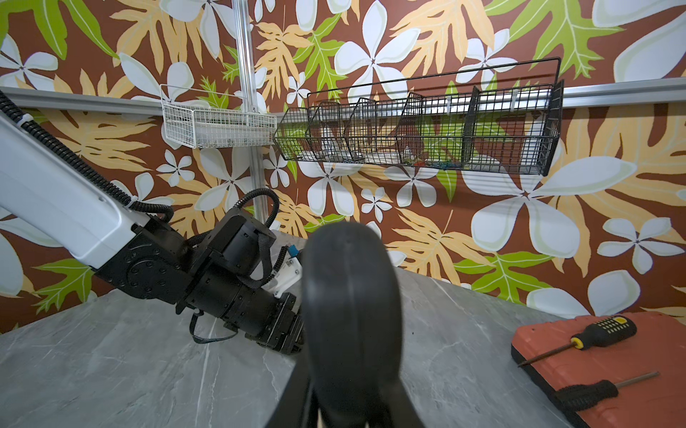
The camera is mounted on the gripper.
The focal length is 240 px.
What's the camera depth reading for the surface at (x=388, y=407)? (Unit: millimetres) Reply in plain English. Answer: Roughly 60 mm.
What distance separates the surface at (x=572, y=146) from the surface at (x=602, y=118)? (Unit: millimetres) Reply in plain English. Answer: I'd say 53 mm.
How far is the surface at (x=441, y=248) to the surface at (x=83, y=393)? (Unit: millimetres) Reply in plain English. Answer: It's about 702 mm.
Estimate the extra distance from the camera to the surface at (x=441, y=248) compared with the surface at (x=572, y=146). (Unit: millimetres) Reply in plain English. Answer: 179 mm, approximately.
I need to know: is the surface at (x=602, y=118) over 200 mm from the camera? (yes/no) Answer: yes
For the surface at (x=83, y=393) and the surface at (x=143, y=168), whose distance to the camera is larger? Reply in plain English. Answer: That's the surface at (x=143, y=168).
What's the camera depth reading for the surface at (x=360, y=167)? (Unit: millimetres) Reply in plain English. Answer: 692 mm from the camera.
